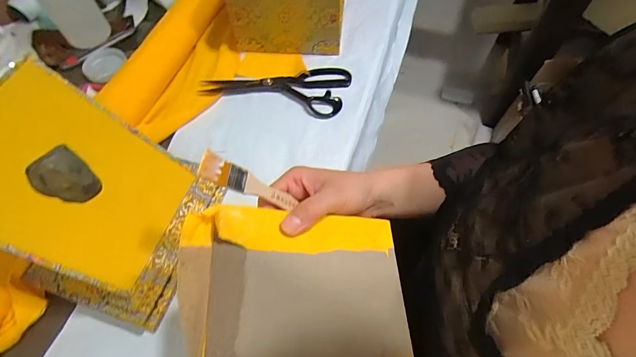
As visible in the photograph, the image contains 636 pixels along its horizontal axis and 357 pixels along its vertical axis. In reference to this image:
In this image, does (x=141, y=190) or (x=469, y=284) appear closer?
(x=469, y=284)

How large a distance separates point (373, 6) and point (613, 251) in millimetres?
625

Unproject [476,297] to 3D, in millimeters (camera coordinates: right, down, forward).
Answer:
(116, 88, 251)

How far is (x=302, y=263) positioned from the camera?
289 mm

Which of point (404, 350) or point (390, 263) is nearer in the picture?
point (404, 350)

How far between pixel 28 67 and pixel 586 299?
46.7cm

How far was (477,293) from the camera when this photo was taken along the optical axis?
25.2 centimetres

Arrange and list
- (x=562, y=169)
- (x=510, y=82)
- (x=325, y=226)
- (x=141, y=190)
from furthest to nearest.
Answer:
(x=510, y=82), (x=141, y=190), (x=325, y=226), (x=562, y=169)

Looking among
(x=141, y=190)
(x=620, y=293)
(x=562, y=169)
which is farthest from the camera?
(x=141, y=190)

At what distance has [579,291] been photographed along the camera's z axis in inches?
7.35

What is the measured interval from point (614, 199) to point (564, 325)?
0.076 meters

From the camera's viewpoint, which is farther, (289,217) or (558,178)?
(289,217)

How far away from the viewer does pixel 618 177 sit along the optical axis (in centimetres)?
19.7

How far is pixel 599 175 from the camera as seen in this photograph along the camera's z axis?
0.209m

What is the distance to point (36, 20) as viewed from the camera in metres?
0.672

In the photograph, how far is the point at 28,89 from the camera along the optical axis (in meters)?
0.327

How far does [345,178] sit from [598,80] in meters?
0.211

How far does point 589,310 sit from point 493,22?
1.561 metres

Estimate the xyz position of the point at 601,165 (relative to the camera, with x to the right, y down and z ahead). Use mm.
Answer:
(175, -8, 211)

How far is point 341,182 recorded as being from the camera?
33.7 cm

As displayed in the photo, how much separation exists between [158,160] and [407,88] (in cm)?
131.0

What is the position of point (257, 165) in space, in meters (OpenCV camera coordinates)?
(-0.090, -0.019, 0.509)

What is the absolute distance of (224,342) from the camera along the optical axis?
237mm
